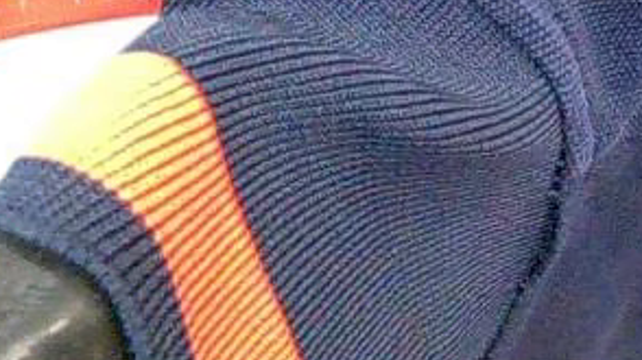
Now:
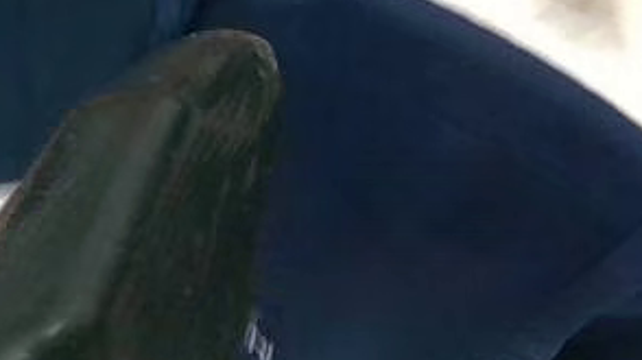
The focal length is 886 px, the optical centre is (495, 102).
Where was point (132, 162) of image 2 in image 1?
on the gripper
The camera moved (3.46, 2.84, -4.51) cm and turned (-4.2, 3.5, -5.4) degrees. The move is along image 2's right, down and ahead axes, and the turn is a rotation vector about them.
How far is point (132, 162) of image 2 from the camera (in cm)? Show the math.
Same point in image 1: it moves with the camera, so can't triangulate
Depth ≈ 6.5 cm
